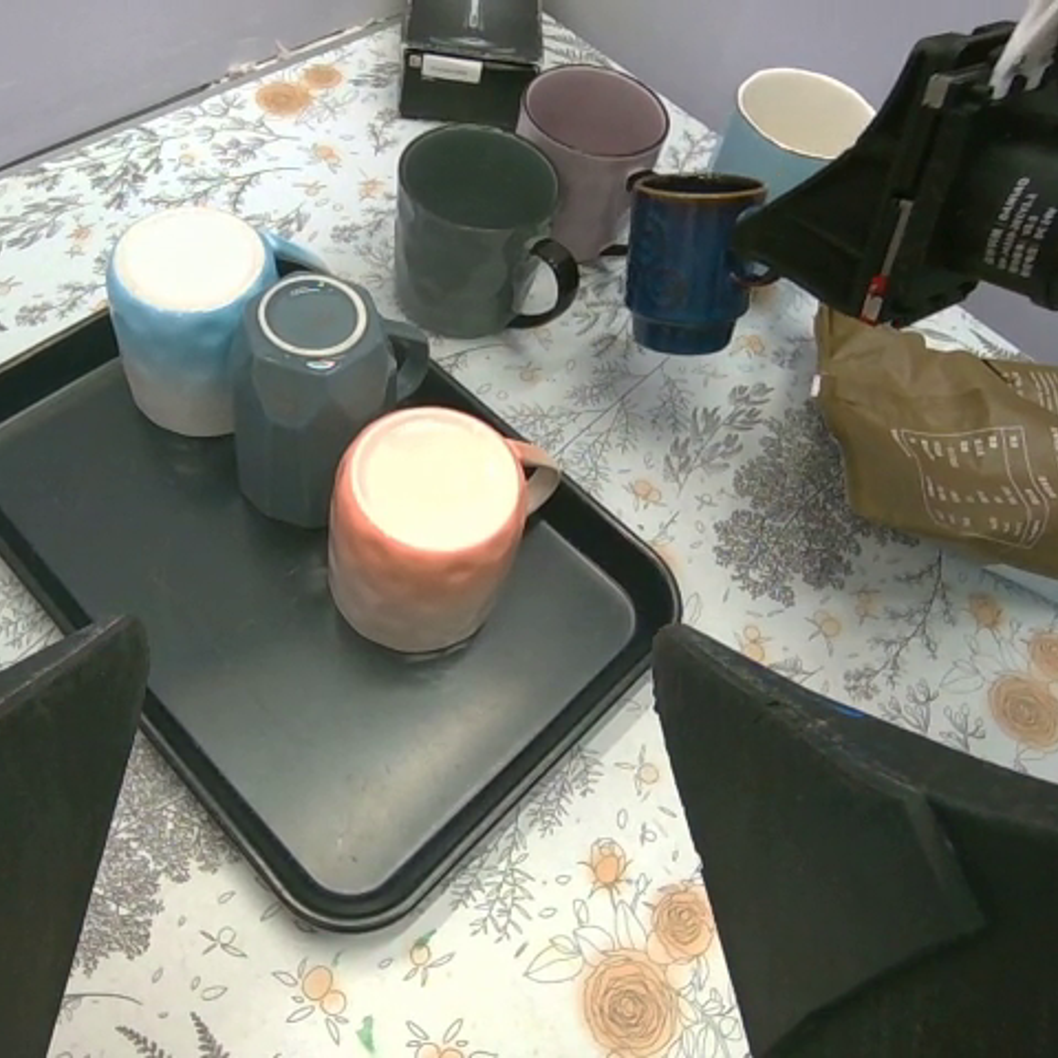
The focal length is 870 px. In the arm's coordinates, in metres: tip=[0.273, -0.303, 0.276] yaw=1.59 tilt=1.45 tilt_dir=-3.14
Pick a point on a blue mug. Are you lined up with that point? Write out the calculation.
Blue mug: at (186, 270)
Spot straight below the gripper: (334, 901)
Error right in the picture ≈ -0.088 m
Error up in the picture ≈ 0.263 m
Picture right, in the arm's axes = (cos(yaw), sin(yaw)) = (cos(1.59), sin(1.59)) = (-0.019, 1.000)
Picture up, in the arm's axes = (-sin(yaw), cos(yaw)) = (-1.000, -0.019)
Move = error right × picture right + error up × picture up = -0.088 × (-0.019, 1.000) + 0.263 × (-1.000, -0.019) = (-0.261, -0.093) m
Goal = tip + move = (0.273, -0.303) + (-0.261, -0.093) = (0.012, -0.396) m
Length of the move = √((-0.261)² + (-0.093)²) = 0.277 m
Lined up (within 0.02 m)? 0.277 ≥ 0.02, so no
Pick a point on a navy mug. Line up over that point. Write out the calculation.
Navy mug: at (684, 285)
Spot straight below the gripper: (334, 901)
Error right in the picture ≈ 0.153 m
Error up in the picture ≈ 0.268 m
Picture right, in the arm's axes = (cos(yaw), sin(yaw)) = (cos(1.59), sin(1.59)) = (-0.019, 1.000)
Picture up, in the arm's axes = (-sin(yaw), cos(yaw)) = (-1.000, -0.019)
Move = error right × picture right + error up × picture up = 0.153 × (-0.019, 1.000) + 0.268 × (-1.000, -0.019) = (-0.271, 0.148) m
Goal = tip + move = (0.273, -0.303) + (-0.271, 0.148) = (0.002, -0.155) m
Length of the move = √((-0.271)² + 0.148²) = 0.309 m
Already lined up (within 0.02 m)? 0.309 ≥ 0.02, so no
